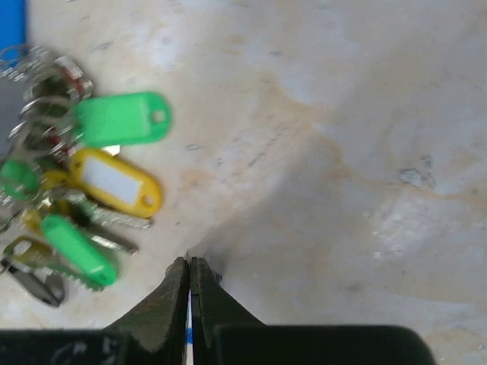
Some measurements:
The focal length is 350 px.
Which way must the yellow tag at (x=121, y=186) move to be centred horizontally in the photo, right or left?
[A] left
[B] right
Answer:
[B]
Is the 0.009 meters opening of the gripper wide enough for the glossy green tag at (x=136, y=118)?
[A] Yes
[B] No
Answer:
[B]
the spot where the yellow tag at (x=121, y=186) is: what camera-relative move (left/right, up/down, forward/back) gets the glossy green tag at (x=136, y=118) there?
[A] 0.010 meters left / 0.029 meters up / 0.013 meters forward
[B] 0.010 meters left / 0.029 meters down / 0.013 meters forward
Answer:
[B]
